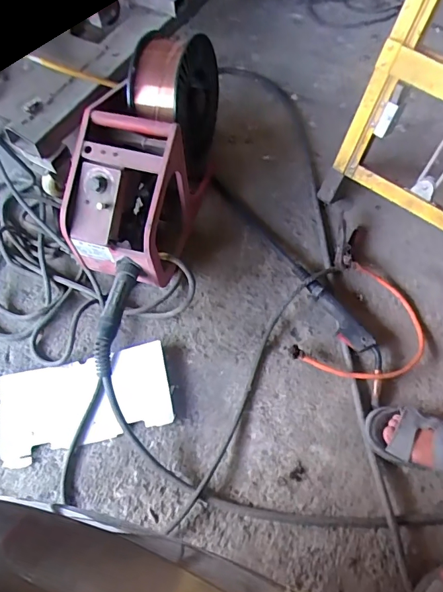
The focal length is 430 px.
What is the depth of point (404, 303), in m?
0.901
